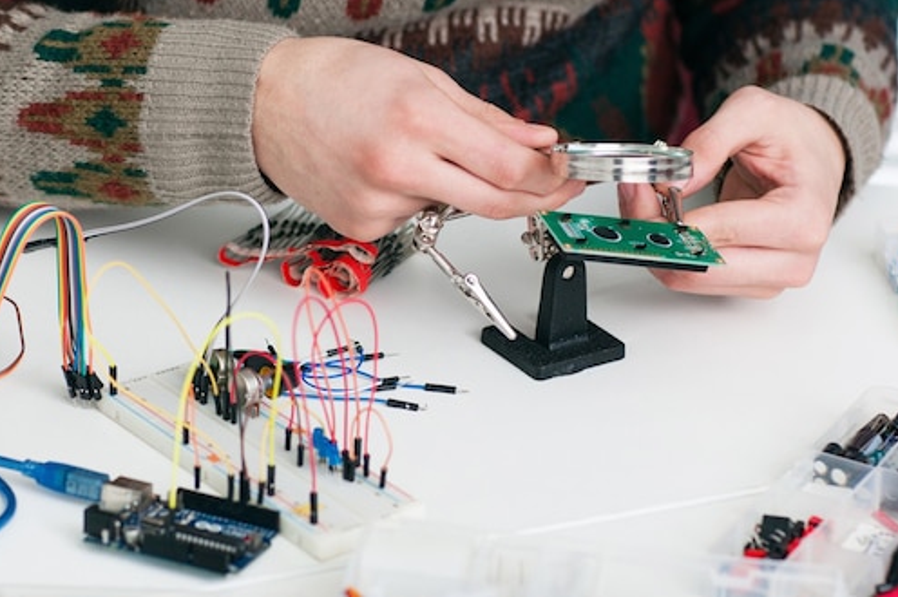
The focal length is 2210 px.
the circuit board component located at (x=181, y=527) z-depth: 79.1 cm.
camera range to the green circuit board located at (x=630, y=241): 93.6 cm.
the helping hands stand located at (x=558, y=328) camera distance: 93.9 cm.
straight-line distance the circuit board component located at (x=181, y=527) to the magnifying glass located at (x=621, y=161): 23.4 cm.
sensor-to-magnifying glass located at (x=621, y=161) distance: 88.5 cm.
